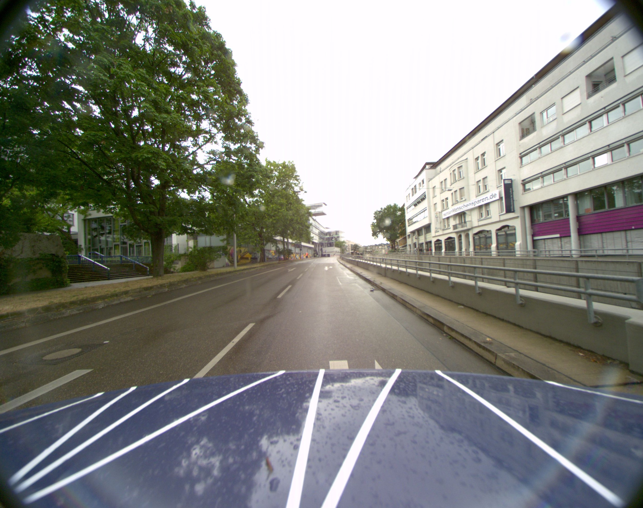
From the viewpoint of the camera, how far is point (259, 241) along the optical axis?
2655cm

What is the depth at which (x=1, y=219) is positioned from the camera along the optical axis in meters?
6.68

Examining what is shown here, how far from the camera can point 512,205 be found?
26002mm

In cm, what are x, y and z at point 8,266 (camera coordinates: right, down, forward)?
(-1734, 56, 1246)

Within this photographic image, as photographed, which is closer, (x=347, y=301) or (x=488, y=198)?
(x=347, y=301)

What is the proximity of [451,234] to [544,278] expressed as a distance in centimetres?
3055

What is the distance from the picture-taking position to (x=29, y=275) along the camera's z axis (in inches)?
520

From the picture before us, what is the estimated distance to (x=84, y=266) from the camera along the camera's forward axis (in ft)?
66.6

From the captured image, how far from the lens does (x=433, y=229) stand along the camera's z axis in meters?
46.1

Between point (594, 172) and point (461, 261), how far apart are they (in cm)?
1317

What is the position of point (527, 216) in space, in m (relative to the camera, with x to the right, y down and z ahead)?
(22.91, -4.51, 25.25)

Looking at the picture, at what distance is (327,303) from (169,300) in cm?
672

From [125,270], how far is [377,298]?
2565 centimetres

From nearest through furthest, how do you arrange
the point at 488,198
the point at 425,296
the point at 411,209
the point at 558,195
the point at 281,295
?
the point at 425,296 < the point at 281,295 < the point at 558,195 < the point at 488,198 < the point at 411,209

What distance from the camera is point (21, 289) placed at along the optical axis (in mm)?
12874

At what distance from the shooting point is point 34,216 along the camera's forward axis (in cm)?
721

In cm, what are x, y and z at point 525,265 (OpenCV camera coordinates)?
(1129, 49, 1258)

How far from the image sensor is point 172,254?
26.1m

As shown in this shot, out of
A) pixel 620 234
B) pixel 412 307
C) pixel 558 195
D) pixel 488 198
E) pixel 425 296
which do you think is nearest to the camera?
pixel 412 307

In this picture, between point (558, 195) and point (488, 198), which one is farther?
point (488, 198)

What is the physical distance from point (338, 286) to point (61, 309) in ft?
32.0

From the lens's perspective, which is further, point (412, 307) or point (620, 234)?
point (620, 234)

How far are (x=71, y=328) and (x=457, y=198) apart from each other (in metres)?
43.1
